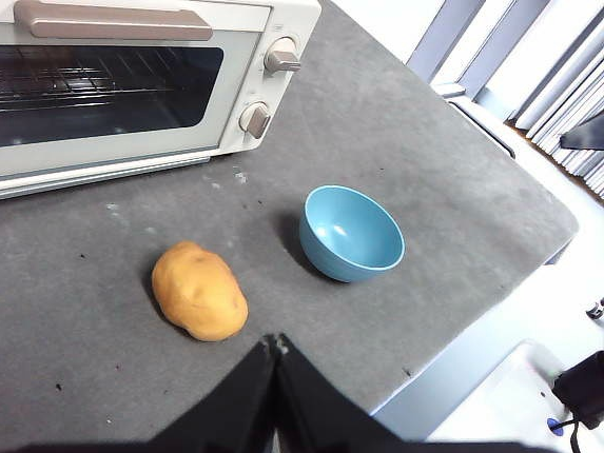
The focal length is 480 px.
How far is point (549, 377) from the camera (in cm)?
57.1
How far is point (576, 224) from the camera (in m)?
0.876
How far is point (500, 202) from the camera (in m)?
0.811
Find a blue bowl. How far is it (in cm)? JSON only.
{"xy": [352, 241], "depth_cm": 56.9}
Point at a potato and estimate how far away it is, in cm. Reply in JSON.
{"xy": [197, 292], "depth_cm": 38.7}
